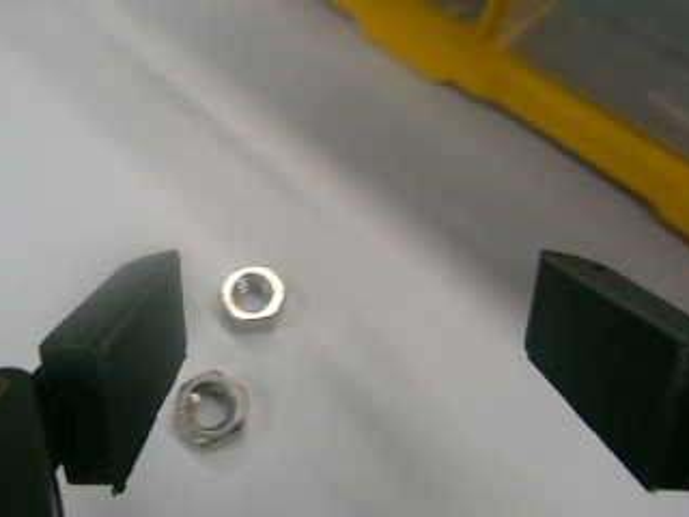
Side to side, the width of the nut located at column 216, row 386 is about 0.8 inches.
